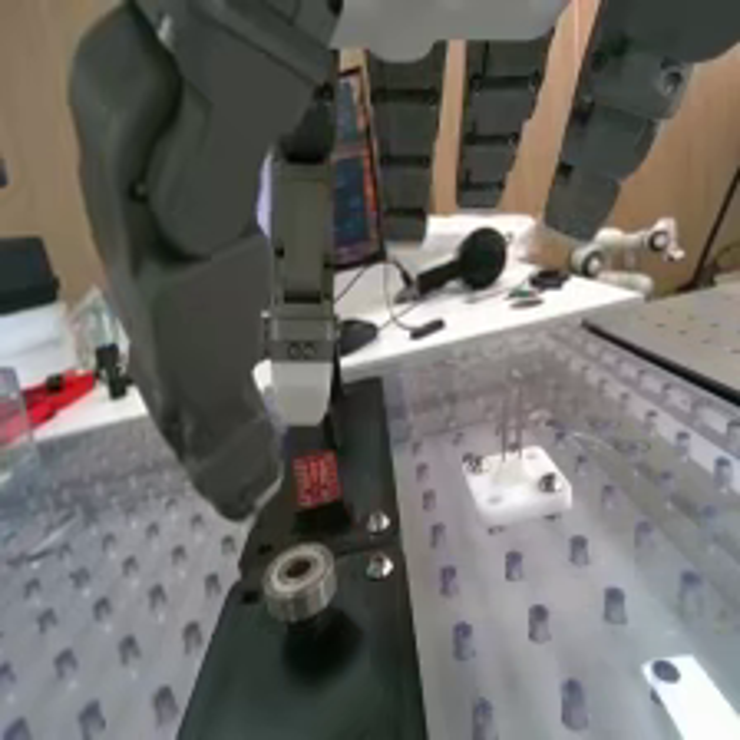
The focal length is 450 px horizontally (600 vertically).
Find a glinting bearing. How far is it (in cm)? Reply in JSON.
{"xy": [298, 583], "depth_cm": 14.1}
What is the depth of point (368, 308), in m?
1.045
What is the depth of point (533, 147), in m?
2.434
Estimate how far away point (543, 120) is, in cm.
242.0
